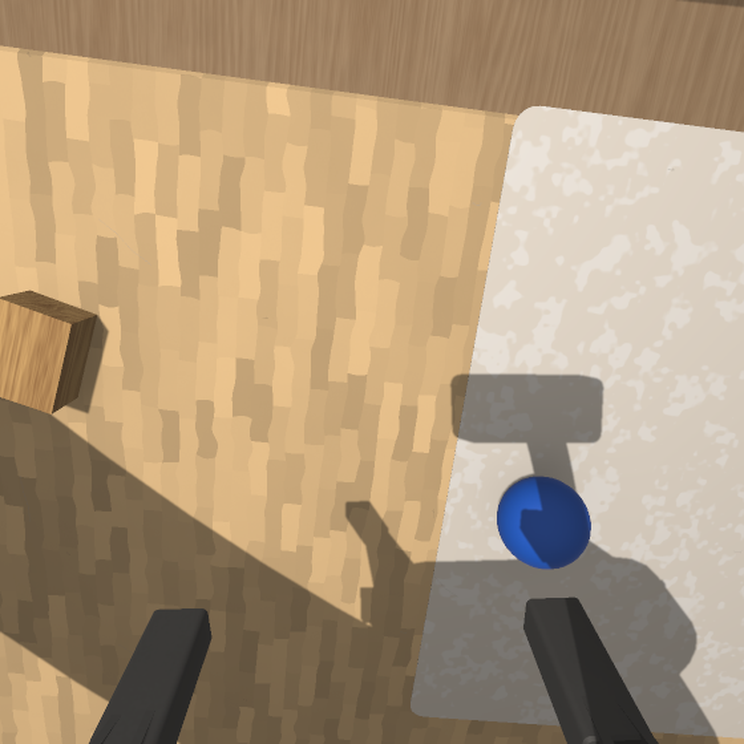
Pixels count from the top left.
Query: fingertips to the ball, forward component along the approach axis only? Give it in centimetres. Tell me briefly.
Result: About 8.8cm along the axis.
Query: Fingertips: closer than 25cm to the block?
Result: Yes
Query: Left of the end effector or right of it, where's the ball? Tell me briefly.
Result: Easy: right.
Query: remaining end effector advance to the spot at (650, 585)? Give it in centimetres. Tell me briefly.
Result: Something like 12.1cm.
